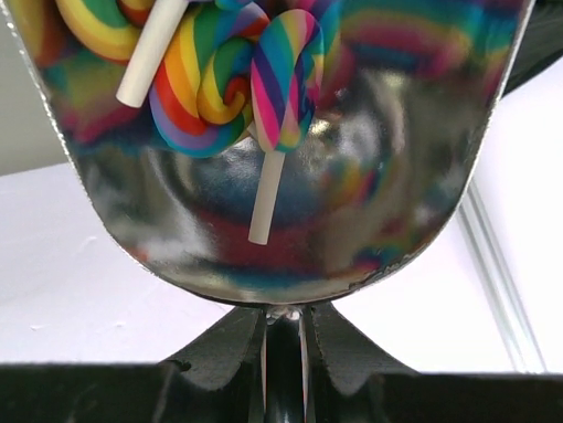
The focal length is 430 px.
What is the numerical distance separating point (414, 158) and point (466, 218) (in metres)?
0.61

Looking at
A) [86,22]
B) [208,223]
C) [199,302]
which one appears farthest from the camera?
[199,302]

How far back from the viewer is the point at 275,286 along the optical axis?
89mm

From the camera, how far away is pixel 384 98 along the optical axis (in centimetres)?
7.9

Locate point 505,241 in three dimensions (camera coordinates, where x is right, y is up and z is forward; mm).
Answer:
(327, -44, 617)

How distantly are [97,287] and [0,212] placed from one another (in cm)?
11.6

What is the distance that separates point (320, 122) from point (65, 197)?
43.4 cm

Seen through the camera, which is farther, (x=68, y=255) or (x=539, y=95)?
(x=539, y=95)

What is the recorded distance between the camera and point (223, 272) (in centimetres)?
8.9

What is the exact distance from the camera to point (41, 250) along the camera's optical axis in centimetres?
43.7

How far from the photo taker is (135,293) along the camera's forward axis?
46.0 cm

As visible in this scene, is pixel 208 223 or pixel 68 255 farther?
pixel 68 255

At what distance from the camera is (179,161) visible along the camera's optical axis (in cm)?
8.0

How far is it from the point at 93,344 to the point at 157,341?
62mm

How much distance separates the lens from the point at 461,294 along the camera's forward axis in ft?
2.02

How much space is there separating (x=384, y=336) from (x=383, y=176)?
0.51 m

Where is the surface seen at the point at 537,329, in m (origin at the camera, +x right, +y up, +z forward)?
(0.371, -0.171, 0.605)

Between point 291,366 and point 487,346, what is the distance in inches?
24.66

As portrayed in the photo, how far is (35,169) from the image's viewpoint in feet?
1.41

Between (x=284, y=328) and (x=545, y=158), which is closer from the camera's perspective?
(x=284, y=328)

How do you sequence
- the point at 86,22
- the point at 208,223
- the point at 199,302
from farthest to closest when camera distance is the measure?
1. the point at 199,302
2. the point at 208,223
3. the point at 86,22

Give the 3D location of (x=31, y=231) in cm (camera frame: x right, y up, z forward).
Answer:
(-24.8, -2.0, 43.6)

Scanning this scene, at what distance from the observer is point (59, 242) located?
443 mm
